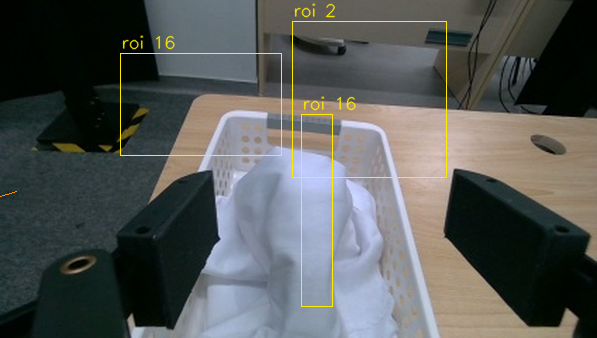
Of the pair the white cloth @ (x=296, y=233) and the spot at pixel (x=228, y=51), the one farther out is the spot at pixel (x=228, y=51).
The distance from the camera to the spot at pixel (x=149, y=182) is 117.5 cm.
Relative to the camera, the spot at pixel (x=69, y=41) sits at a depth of 110.8 cm.
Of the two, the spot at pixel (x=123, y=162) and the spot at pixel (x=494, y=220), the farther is the spot at pixel (x=123, y=162).
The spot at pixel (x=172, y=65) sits 153.9 cm from the camera.
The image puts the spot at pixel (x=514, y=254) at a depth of 7.2 cm.
